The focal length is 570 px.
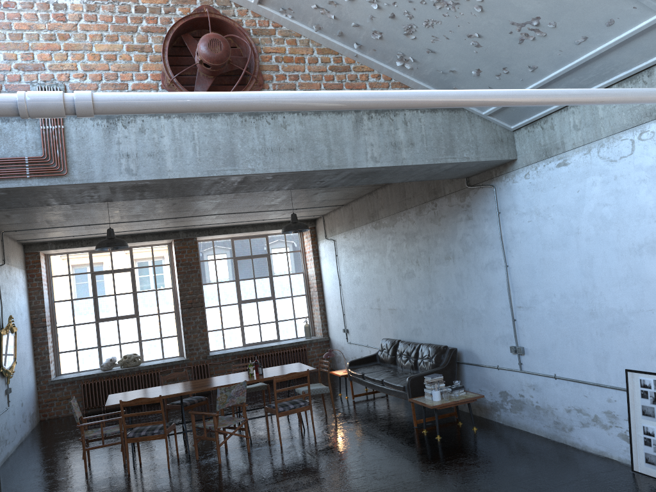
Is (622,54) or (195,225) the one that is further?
(195,225)

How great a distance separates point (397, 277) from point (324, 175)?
4415 millimetres

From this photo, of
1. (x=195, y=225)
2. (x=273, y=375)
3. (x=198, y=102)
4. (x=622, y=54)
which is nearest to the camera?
(x=198, y=102)

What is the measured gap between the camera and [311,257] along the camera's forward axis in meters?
14.9

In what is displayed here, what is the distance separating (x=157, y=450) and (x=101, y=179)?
16.4 ft

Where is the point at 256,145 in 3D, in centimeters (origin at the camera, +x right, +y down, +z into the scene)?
(-75, -105, 594)

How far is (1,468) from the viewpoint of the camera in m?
8.73

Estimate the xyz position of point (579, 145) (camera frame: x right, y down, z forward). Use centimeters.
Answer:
(265, -106, 599)

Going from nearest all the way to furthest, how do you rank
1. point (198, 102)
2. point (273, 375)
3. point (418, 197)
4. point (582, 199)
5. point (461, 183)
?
point (198, 102)
point (582, 199)
point (461, 183)
point (273, 375)
point (418, 197)

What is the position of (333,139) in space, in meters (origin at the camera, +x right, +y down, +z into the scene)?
(0.06, -1.16, 6.21)

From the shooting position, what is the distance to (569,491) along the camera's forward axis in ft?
17.4

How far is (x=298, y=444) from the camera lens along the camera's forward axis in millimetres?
7991

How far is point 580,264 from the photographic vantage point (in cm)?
615

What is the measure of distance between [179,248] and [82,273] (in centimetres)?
239

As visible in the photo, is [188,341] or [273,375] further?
[188,341]

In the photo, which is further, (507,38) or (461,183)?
(461,183)

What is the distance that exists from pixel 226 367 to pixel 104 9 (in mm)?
9680

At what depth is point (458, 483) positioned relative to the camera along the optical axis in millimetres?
5823

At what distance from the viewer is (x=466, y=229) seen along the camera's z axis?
815 cm

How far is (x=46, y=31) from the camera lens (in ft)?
18.0

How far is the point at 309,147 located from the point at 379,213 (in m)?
4.99

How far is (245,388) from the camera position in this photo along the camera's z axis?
790cm

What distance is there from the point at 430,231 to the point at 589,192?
11.2 feet
